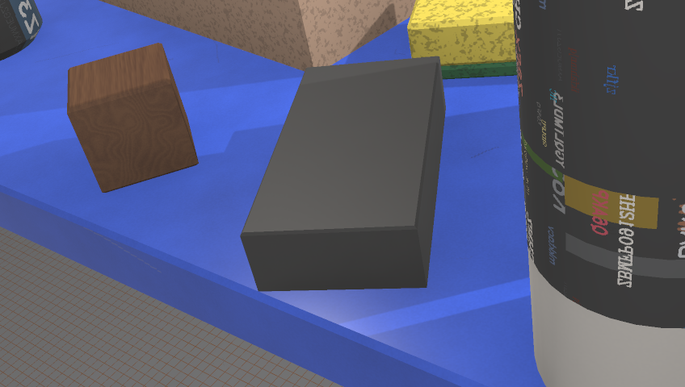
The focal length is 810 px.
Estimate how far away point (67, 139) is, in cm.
36.5
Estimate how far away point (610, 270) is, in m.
0.163
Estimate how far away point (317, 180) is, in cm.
25.8
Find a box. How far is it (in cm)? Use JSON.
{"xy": [351, 181], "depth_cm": 25.5}
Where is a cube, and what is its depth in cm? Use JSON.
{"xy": [130, 118], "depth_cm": 30.6}
